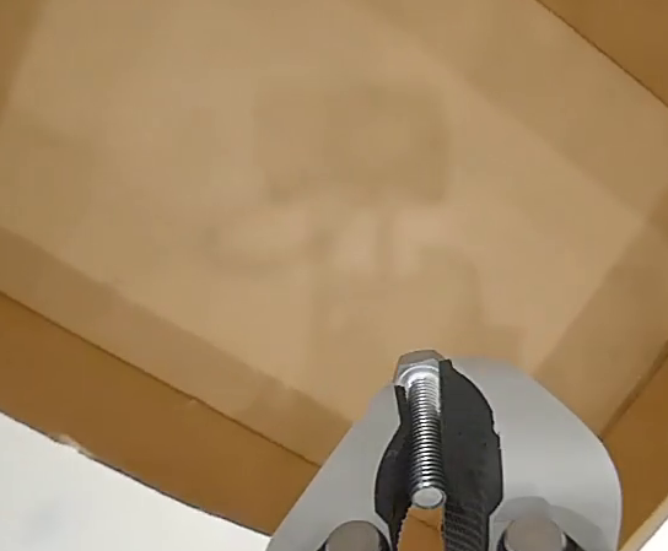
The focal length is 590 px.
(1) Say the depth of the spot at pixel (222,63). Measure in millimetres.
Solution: 243
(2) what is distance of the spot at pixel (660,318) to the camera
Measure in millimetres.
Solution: 226
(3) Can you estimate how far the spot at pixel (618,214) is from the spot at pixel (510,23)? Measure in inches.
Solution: 3.1
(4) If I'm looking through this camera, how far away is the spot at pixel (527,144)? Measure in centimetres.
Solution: 22.7
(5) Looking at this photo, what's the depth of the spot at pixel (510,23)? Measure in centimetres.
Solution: 22.2
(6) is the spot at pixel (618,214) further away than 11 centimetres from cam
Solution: Yes.
